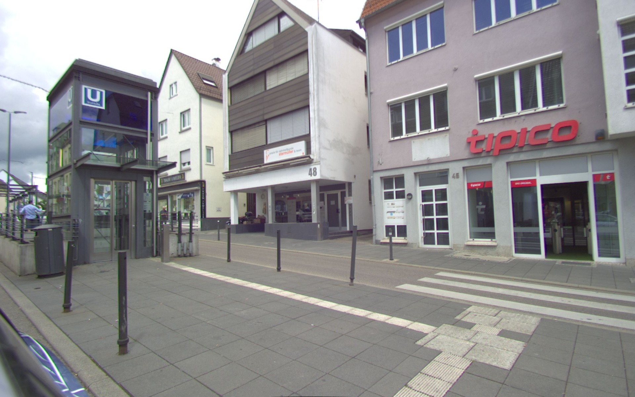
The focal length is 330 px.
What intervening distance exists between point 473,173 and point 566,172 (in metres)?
2.54

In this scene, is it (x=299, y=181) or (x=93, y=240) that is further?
(x=299, y=181)

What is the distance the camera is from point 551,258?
32.2ft

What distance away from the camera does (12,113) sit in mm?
23076

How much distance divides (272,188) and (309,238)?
3.94 m

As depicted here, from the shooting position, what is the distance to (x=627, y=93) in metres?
8.15

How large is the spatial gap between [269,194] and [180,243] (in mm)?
12741

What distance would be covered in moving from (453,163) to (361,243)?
4.91 metres

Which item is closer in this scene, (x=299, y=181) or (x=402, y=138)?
(x=402, y=138)

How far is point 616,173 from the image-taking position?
8.93 meters

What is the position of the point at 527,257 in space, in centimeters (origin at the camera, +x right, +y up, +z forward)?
(660, -180, 1015)

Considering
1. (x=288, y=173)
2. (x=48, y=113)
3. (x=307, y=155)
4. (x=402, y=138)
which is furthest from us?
(x=288, y=173)

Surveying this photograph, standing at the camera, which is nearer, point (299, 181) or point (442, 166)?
point (442, 166)

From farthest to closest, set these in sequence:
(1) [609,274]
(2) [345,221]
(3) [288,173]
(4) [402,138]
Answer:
1. (2) [345,221]
2. (3) [288,173]
3. (4) [402,138]
4. (1) [609,274]

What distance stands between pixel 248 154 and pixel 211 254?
30.4 feet

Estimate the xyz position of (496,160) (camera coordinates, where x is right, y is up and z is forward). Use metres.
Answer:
(5.95, 1.17, 10.69)

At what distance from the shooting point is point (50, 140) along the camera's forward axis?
9894 millimetres

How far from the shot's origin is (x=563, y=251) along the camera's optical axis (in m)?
11.1

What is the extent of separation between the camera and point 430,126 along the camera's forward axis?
14.2m

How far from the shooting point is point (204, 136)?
23123 millimetres

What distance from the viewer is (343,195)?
18137mm

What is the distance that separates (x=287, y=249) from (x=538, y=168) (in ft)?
28.6

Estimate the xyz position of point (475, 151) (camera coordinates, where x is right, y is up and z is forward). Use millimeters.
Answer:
(5437, 1511, 11027)
